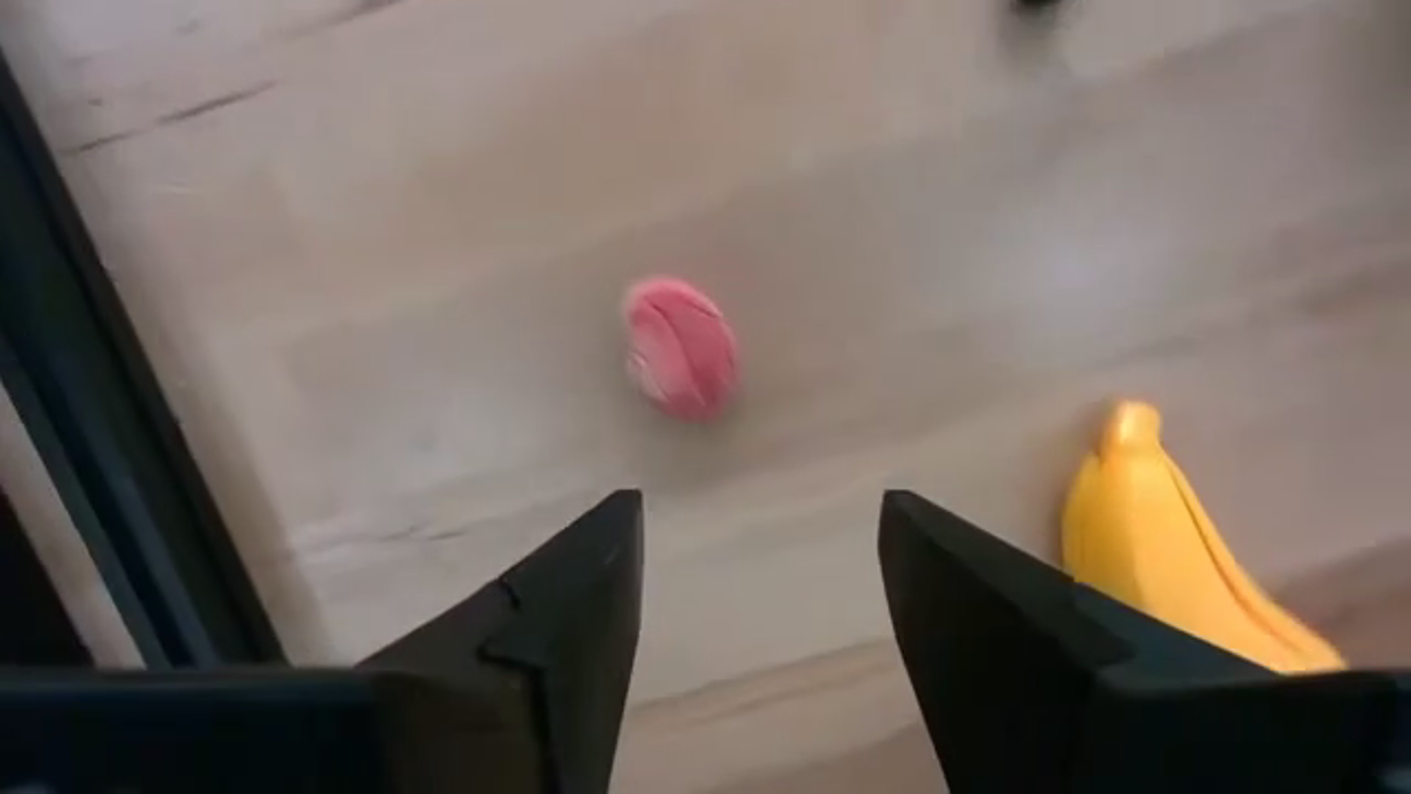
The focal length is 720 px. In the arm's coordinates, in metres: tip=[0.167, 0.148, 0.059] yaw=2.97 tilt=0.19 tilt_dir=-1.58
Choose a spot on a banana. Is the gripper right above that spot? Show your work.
Banana: pixel (1149, 554)
Spot straight below the gripper: (759, 427)
Offset right in the picture ≈ 0.088 m
Offset up in the picture ≈ -0.024 m
Picture right, in the arm's axes = (cos(yaw), sin(yaw)) = (cos(2.97), sin(2.97)) = (-0.985, 0.171)
Picture up, in the arm's axes = (-sin(yaw), cos(yaw)) = (-0.171, -0.985)
Move = offset right × picture right + offset up × picture up = 0.088 × (-0.985, 0.171) + (-0.024) × (-0.171, -0.985) = (-0.083, 0.039) m
Goal = tip + move = (0.167, 0.148) + (-0.083, 0.039) = (0.084, 0.187) m
Length of the move = √((-0.083)² + 0.039²) = 0.092 m
Lined up (within 0.02 m)? 0.092 ≥ 0.02, so no
